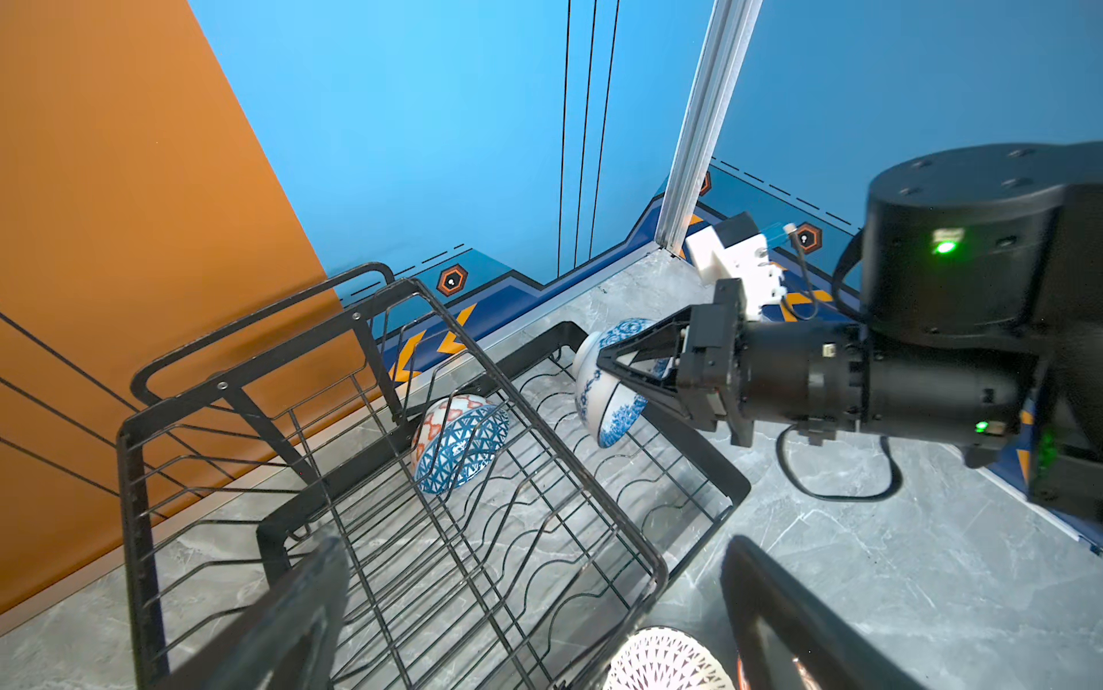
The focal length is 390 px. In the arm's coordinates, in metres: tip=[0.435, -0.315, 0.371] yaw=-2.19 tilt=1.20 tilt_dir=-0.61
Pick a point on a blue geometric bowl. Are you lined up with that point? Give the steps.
Blue geometric bowl: pixel (460, 444)
Where the gripper would land if it went straight down: (534, 675)
Gap right in the picture ≈ -0.074 m
Gap up in the picture ≈ 0.161 m
Picture right, in the arm's axes = (cos(yaw), sin(yaw)) = (cos(-2.19), sin(-2.19)) = (-0.580, -0.814)
Picture up, in the arm's axes = (-sin(yaw), cos(yaw)) = (0.814, -0.580)
Move = gap right × picture right + gap up × picture up = -0.074 × (-0.580, -0.814) + 0.161 × (0.814, -0.580) = (0.174, -0.033) m
Goal = tip + move = (0.435, -0.315) + (0.174, -0.033) = (0.609, -0.348) m
Distance to move = √(0.174² + (-0.033)²) = 0.177 m
Lined up (within 0.02 m)? 0.177 ≥ 0.02, so no
